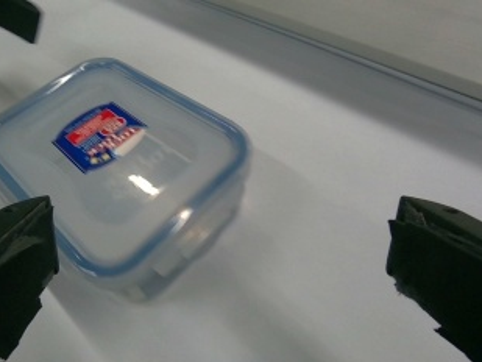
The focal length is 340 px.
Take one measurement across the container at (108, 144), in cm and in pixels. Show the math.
Real size ≈ 12.3 cm
Opposite edges: (46, 86), (204, 248)
Size in the image = √((204 - 46)² + (248 - 86)²) = 226 px
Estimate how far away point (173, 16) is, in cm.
31.4
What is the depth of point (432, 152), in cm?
19.3
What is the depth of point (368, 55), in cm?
23.2
